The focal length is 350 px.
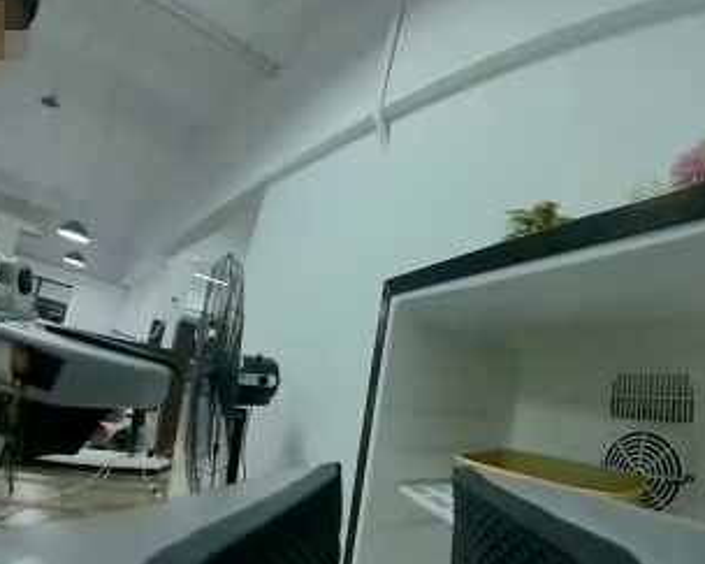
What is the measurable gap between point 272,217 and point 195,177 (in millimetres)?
2087

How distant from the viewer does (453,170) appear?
100.6 centimetres

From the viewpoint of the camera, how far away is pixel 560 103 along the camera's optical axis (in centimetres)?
78.6

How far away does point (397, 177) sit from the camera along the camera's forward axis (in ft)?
3.90

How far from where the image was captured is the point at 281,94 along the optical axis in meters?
2.34

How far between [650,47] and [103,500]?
3.47 meters

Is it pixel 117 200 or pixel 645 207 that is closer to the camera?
pixel 645 207

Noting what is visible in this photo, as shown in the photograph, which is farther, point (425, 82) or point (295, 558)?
point (425, 82)

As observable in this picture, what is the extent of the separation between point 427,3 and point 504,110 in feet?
2.87

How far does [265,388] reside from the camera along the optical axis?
1.07 metres

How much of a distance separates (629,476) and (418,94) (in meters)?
1.28

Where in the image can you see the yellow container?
[560, 472]

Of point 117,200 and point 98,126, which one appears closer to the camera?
point 98,126

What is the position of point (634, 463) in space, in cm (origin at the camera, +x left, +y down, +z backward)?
(-26.8, 17.4, -24.8)

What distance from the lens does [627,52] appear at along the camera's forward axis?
0.67 m

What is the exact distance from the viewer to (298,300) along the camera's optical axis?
1435 millimetres

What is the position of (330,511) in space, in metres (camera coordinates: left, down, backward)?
(0.008, 0.070, -0.096)

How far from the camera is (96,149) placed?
3.88m
